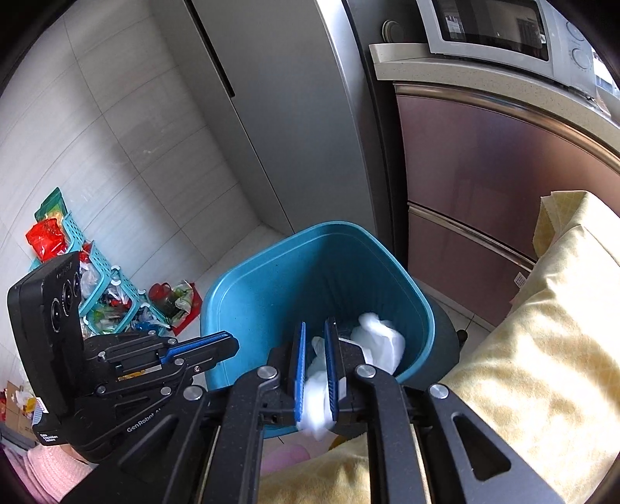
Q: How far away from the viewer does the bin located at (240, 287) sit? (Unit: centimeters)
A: approximately 27.7 cm
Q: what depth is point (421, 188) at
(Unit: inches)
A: approximately 20.7 in
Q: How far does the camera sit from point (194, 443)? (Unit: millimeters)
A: approximately 49 mm
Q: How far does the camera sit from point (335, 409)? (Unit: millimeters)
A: approximately 67 mm
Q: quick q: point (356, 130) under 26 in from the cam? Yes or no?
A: yes
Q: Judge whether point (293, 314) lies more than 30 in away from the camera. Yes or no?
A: no
